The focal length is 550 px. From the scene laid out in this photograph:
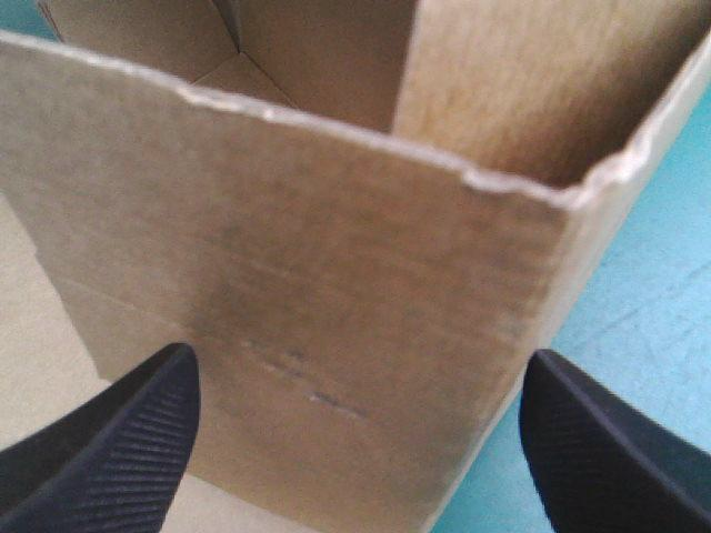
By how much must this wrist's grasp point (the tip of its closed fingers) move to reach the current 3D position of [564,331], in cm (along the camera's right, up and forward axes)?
(9.3, -0.9, 12.6)

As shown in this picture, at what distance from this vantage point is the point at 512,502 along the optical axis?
0.718 feet

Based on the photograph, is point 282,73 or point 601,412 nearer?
point 601,412

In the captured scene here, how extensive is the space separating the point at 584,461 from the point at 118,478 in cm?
7.5

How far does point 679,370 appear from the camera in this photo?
233 mm

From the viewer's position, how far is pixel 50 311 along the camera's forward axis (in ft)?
0.99

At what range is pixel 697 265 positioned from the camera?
0.25 meters

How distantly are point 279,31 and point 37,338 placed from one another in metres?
0.22

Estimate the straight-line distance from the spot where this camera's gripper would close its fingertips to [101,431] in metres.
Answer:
0.06

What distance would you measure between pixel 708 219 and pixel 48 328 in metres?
0.34

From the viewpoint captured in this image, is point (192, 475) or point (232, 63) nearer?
point (192, 475)

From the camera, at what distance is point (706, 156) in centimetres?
28.0

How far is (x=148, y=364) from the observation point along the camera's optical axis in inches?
4.12

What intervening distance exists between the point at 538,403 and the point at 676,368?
0.523ft

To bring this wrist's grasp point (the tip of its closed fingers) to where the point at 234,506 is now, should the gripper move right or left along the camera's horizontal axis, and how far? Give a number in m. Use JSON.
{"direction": "left", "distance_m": 0.052}

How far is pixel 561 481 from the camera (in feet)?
0.33

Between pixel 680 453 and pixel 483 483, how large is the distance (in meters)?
0.16

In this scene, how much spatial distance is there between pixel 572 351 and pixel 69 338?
0.825 ft

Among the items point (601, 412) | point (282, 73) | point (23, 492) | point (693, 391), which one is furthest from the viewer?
point (282, 73)

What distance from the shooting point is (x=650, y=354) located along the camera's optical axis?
0.781 ft

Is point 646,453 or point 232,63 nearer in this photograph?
point 646,453

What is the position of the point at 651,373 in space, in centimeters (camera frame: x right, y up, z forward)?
(12.6, -5.6, 23.4)

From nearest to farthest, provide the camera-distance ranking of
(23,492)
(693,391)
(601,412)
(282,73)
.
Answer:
(23,492) → (601,412) → (693,391) → (282,73)

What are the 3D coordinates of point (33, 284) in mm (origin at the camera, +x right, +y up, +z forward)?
(-181, -25, 313)

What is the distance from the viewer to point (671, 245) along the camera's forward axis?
26.0cm

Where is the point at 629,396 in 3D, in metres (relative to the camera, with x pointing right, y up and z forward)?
(0.115, -0.065, 0.231)

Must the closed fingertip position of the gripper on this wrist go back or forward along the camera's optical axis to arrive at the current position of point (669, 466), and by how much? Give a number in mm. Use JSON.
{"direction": "back", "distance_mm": 47}
